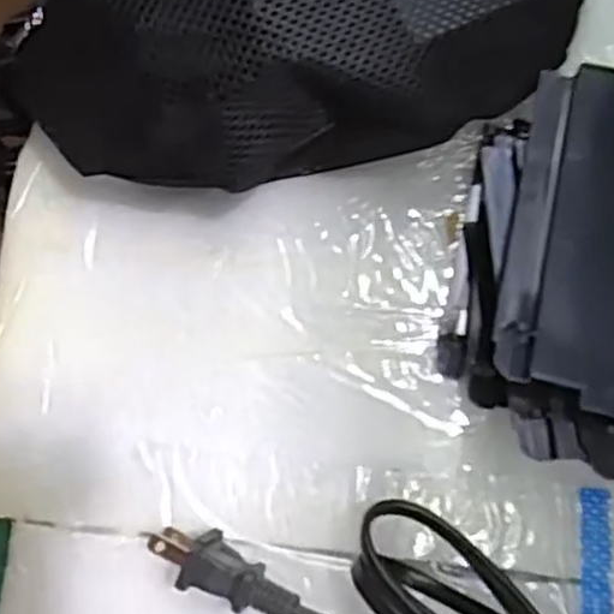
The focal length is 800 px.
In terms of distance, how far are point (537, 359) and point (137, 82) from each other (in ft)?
0.603

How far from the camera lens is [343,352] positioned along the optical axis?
13.53 inches

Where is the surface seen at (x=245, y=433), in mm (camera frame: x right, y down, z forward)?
(-25, 51, 340)

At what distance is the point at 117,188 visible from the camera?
368mm

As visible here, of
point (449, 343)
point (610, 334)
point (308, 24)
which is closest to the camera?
point (610, 334)

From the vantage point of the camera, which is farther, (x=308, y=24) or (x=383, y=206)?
(x=383, y=206)

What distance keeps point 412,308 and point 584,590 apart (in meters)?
0.124

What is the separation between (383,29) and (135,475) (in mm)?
205

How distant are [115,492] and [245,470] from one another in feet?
0.174

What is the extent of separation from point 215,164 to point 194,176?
11 mm

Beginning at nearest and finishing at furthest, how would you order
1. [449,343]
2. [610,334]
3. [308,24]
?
1. [610,334]
2. [308,24]
3. [449,343]

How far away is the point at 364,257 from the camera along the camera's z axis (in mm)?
352

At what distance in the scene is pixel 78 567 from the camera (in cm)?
33.6

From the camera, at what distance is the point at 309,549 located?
329 millimetres

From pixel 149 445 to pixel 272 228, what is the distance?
0.104 m

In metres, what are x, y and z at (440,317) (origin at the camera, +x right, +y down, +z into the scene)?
(0.057, 0.004, 0.340)

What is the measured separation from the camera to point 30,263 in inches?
14.33

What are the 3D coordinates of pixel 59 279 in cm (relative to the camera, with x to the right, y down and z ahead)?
(-11.0, -1.3, 36.3)

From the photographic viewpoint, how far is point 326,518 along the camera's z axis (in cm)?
33.0

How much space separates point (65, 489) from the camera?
343 millimetres

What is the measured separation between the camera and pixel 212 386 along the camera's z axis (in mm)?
346
